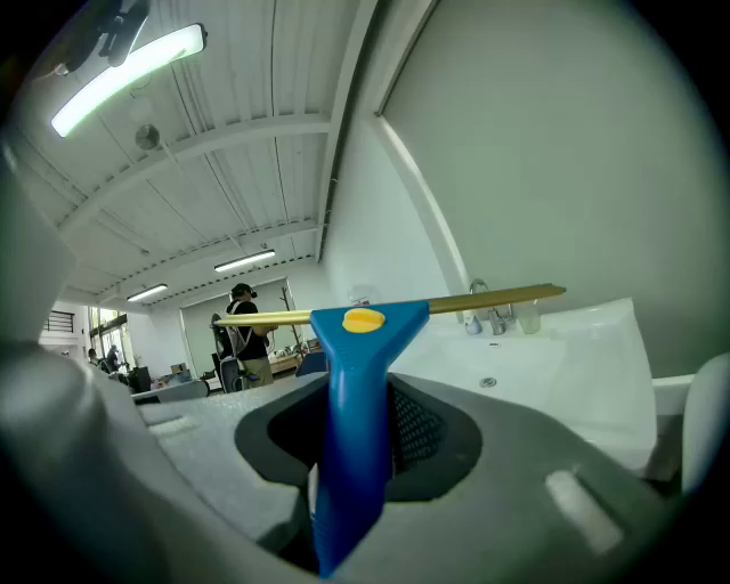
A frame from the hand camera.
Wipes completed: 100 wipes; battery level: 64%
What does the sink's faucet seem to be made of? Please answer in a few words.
Shiny, silver-colored metal
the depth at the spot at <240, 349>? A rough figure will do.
About 138 cm
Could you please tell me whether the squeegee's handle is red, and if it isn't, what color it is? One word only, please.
Blue
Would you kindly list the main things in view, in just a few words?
Squeegee, sink, faucet, people, ceiling lights
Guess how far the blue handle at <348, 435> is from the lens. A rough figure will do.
About 6 cm
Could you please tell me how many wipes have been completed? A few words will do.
100 wipes
